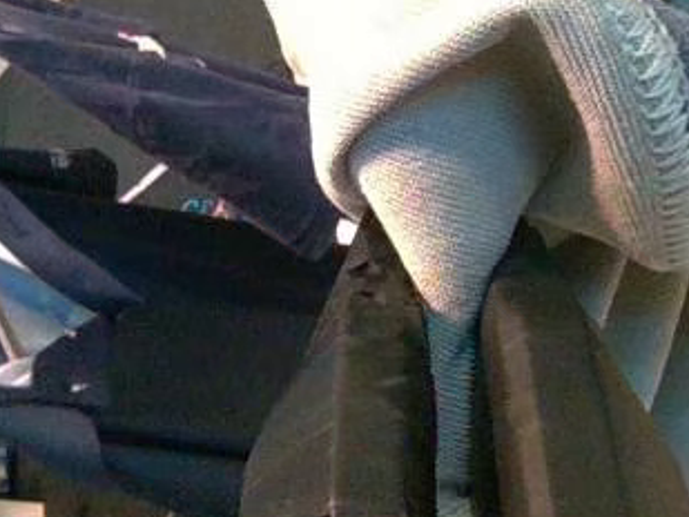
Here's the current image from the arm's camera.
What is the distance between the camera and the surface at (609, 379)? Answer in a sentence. In camera coordinates, the surface at (609, 379) has a depth of 7.3 cm.
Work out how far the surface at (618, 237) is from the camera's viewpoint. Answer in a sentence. Along the camera's viewing axis, the surface at (618, 237) is 8.6 cm out.
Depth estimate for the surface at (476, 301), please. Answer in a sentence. The distance between the lens and the surface at (476, 301) is 8.1 cm.
